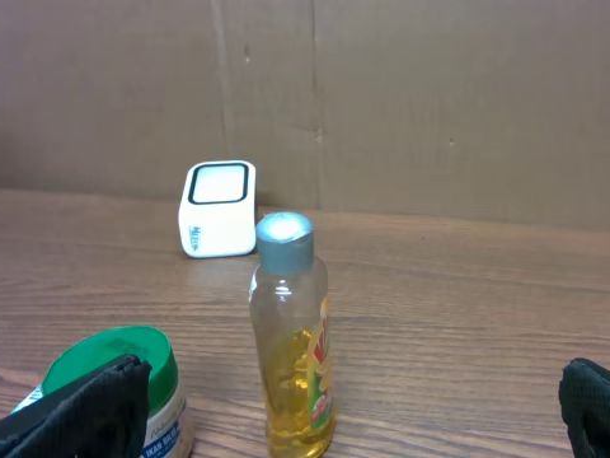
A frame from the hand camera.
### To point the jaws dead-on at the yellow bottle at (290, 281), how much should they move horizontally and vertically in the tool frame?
Left 41 millimetres / down 49 millimetres

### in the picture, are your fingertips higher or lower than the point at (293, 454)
Higher

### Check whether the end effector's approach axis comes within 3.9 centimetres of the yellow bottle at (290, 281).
No

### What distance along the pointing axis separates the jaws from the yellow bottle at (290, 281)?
120 millimetres

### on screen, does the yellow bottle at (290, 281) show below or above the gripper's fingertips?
Above

